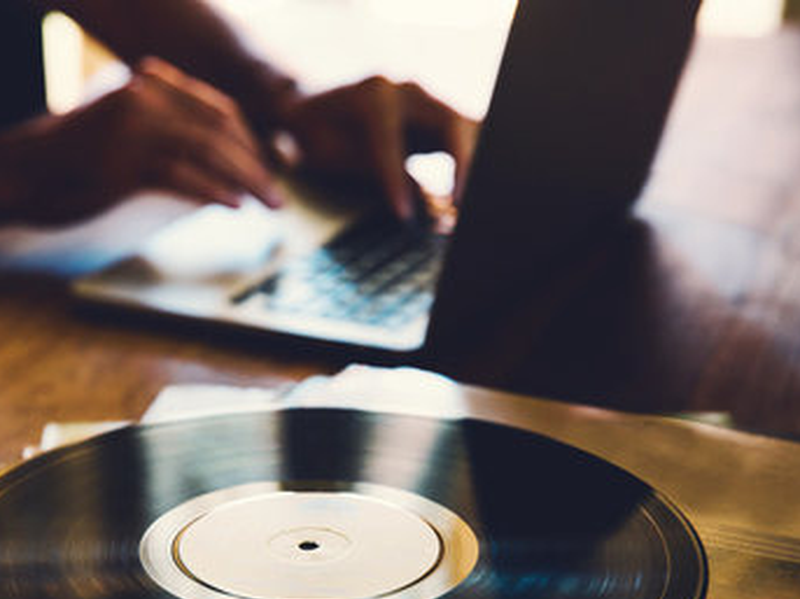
the laptop keyboard distance from viewpoint = 102.8 centimetres
